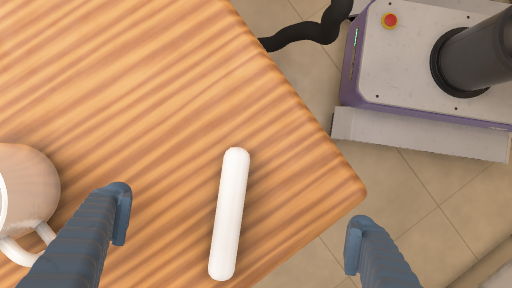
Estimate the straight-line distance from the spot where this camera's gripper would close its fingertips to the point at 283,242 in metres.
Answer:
0.083

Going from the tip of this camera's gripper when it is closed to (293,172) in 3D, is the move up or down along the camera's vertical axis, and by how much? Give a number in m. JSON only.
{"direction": "up", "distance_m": 0.041}

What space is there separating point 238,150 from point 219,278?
0.131m

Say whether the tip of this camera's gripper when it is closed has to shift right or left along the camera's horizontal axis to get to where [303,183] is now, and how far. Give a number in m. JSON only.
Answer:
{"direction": "right", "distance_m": 0.067}

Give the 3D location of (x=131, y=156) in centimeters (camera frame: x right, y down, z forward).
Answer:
(-13.3, 1.3, 34.6)

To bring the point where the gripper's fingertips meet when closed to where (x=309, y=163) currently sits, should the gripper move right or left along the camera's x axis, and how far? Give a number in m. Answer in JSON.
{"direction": "right", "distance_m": 0.074}

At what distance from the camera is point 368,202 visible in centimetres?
112.0

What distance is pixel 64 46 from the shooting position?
1.127ft

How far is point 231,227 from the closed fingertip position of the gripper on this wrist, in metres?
0.036

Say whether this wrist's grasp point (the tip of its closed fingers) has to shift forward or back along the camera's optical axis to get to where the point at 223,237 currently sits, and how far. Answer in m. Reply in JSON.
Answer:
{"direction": "forward", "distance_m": 0.032}

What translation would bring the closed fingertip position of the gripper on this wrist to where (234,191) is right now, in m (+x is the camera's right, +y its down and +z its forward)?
(-0.007, -0.025, 0.033)

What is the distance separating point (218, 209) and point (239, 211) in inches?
0.85

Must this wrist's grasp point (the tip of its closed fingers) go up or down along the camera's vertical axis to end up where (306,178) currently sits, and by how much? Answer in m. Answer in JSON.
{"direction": "up", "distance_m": 0.035}

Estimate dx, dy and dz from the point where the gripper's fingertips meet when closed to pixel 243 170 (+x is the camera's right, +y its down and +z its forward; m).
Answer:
(0.002, -0.046, 0.036)

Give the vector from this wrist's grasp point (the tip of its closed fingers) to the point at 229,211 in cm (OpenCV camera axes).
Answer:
(-1.2, -0.5, 3.2)

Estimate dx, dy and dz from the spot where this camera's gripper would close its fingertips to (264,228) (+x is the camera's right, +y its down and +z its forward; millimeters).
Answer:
(24, 20, 60)

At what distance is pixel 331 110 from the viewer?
3.663ft

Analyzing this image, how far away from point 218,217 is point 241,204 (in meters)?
0.027

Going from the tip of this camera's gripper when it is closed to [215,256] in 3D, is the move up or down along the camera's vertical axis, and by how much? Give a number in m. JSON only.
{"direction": "down", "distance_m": 0.041}

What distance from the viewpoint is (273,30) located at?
1108 millimetres
